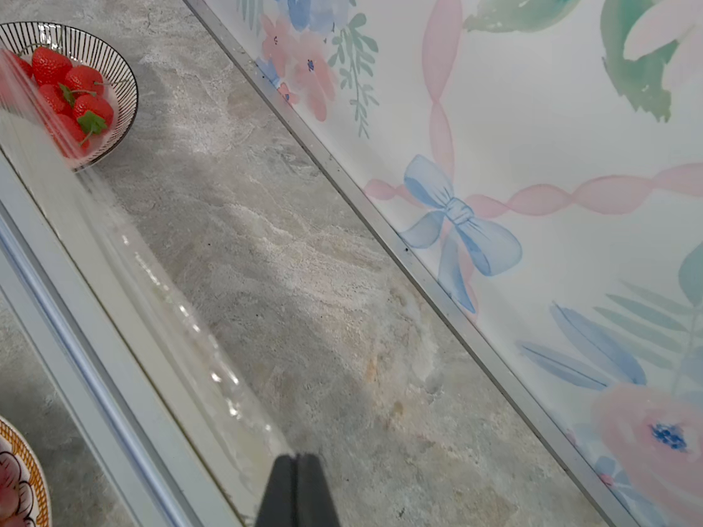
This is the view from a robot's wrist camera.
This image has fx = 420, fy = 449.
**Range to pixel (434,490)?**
Roughly 40.6 cm from the viewpoint.

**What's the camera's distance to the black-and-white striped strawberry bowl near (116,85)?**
Depth: 43.7 cm.

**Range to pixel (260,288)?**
Around 42.5 cm.

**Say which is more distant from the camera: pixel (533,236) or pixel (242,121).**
Pixel (242,121) is the farther one.

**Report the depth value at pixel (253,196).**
The camera is 46.4 cm from pixel (253,196).

